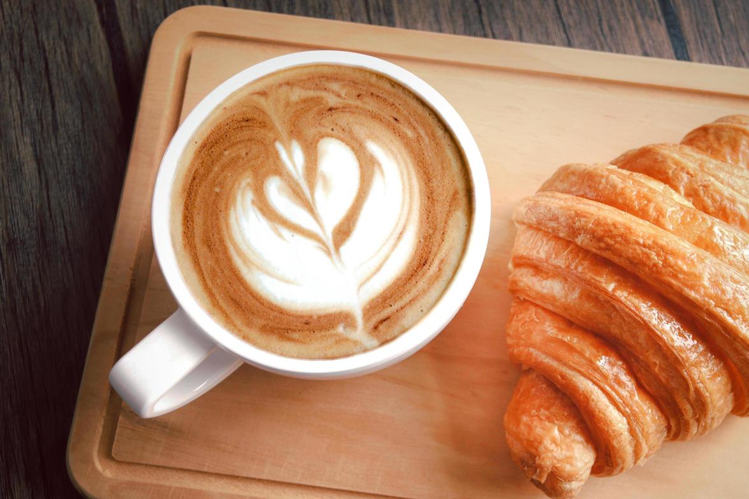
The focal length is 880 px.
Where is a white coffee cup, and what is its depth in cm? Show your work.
Position in the image: (222, 351)
Endpoints: (121, 396), (464, 123)
Size in the image = √((464 − 121)² + (396 − 123)²) = 438 px
Actual size ≈ 13.4 cm
Distance from the camera = focal length × actual size / size in the image = 880 × 13.4 / 438 = 26.9 cm
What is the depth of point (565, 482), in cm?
28.6
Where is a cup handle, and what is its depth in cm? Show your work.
Position in the image: (171, 367)
Endpoints: (116, 390), (219, 347)
Size in the image = √((219 − 116)² + (390 − 347)²) = 112 px
Actual size ≈ 3.4 cm
Distance from the camera = focal length × actual size / size in the image = 880 × 3.4 / 112 = 26.7 cm
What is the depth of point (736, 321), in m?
0.272
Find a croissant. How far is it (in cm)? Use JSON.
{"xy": [650, 303], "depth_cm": 28.0}
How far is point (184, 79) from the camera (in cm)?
34.1
